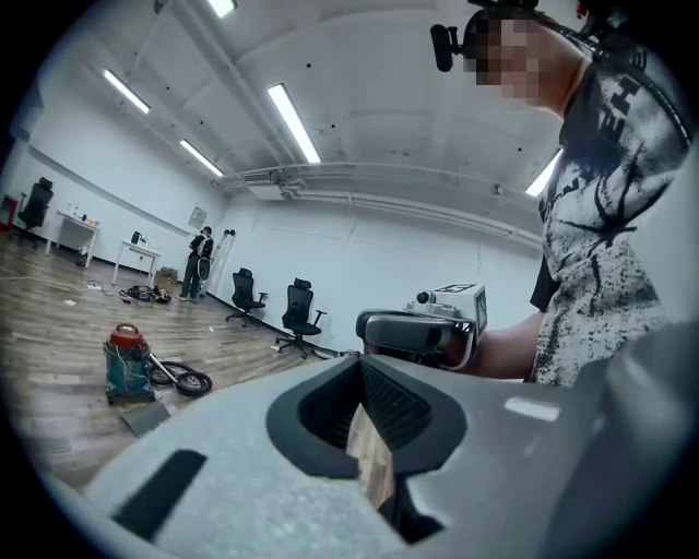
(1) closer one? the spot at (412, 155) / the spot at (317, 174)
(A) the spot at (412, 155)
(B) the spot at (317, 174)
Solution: A
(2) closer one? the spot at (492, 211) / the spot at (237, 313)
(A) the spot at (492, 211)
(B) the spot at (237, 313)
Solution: A
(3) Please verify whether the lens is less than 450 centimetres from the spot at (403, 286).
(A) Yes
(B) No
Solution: A
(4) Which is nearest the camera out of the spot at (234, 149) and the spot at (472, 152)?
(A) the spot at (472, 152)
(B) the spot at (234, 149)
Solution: A
